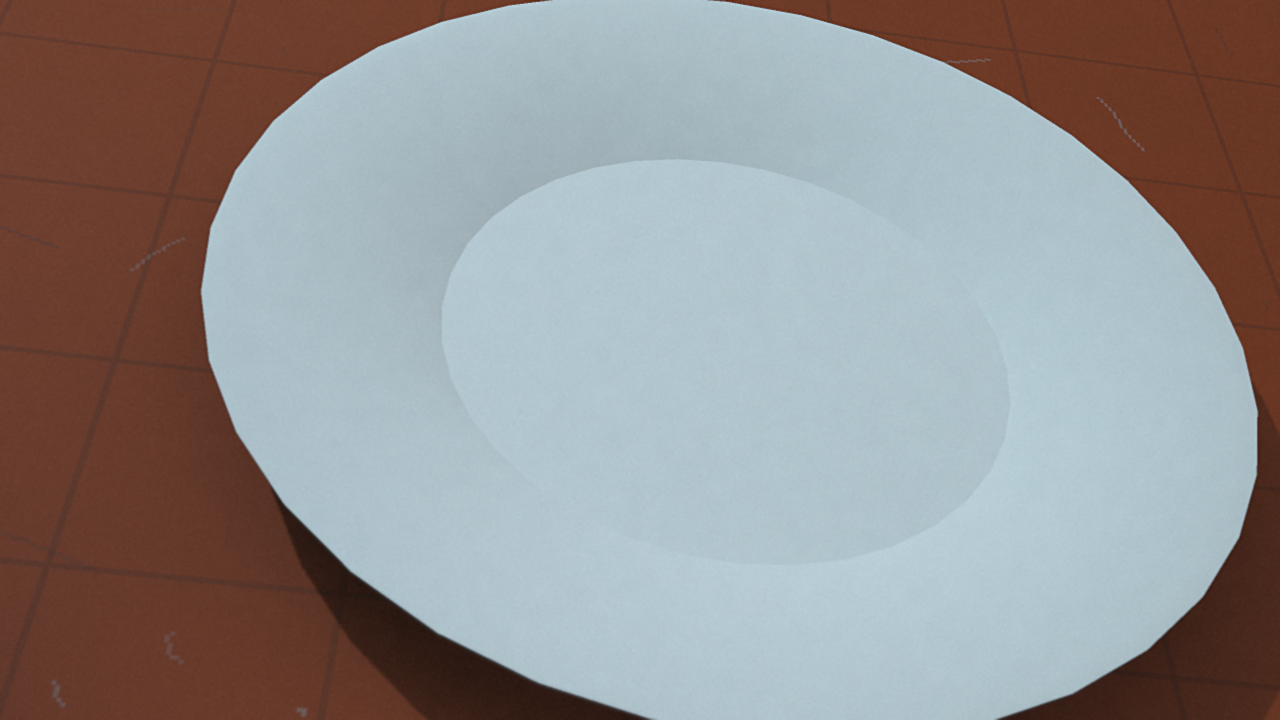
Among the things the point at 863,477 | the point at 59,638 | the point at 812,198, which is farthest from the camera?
the point at 812,198

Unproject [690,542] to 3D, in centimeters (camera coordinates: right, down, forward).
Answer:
(0.7, 2.6, 24.3)

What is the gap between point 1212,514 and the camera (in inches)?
9.75

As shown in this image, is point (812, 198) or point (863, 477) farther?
point (812, 198)

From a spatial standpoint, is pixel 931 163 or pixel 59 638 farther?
pixel 931 163

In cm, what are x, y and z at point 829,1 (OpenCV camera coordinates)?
(4.0, -7.5, 35.9)

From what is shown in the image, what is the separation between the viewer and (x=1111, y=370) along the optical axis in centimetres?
27.3

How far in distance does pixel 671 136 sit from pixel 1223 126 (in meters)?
0.12

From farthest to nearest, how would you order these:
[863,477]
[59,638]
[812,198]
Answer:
1. [812,198]
2. [863,477]
3. [59,638]

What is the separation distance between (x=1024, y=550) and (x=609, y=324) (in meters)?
0.07

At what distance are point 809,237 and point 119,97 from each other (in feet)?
0.40

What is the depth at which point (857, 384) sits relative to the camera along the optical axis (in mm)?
271

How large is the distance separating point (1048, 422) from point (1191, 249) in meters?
0.07

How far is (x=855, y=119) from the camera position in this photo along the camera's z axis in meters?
0.31

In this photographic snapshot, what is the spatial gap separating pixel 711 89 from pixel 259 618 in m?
0.13

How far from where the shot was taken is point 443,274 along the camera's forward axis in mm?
275

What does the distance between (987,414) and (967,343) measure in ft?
0.05

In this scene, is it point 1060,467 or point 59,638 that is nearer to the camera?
point 59,638

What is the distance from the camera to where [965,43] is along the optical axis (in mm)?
355

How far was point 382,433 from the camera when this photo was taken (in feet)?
0.79

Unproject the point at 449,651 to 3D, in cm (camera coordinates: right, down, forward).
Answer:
(-2.5, 3.9, 22.9)

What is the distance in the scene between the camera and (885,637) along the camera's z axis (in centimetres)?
22.7

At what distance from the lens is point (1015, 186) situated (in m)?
0.30
